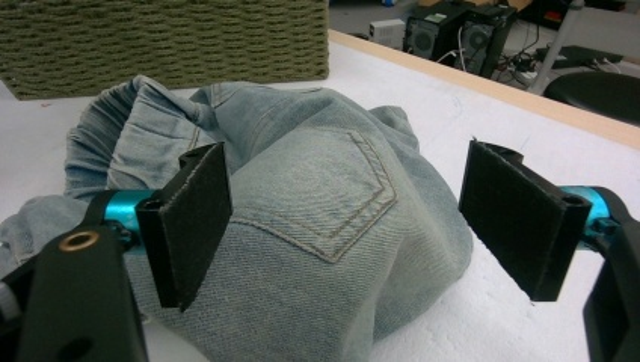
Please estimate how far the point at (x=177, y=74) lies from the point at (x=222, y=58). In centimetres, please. 6.0 cm.
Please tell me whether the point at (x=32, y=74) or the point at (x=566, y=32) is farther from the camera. The point at (x=566, y=32).
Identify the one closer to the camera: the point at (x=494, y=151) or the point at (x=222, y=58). The point at (x=494, y=151).
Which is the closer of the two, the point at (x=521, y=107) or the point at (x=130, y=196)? The point at (x=130, y=196).
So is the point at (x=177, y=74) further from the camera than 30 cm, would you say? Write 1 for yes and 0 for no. 1
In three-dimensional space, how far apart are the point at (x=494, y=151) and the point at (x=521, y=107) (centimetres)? 33.8 cm.
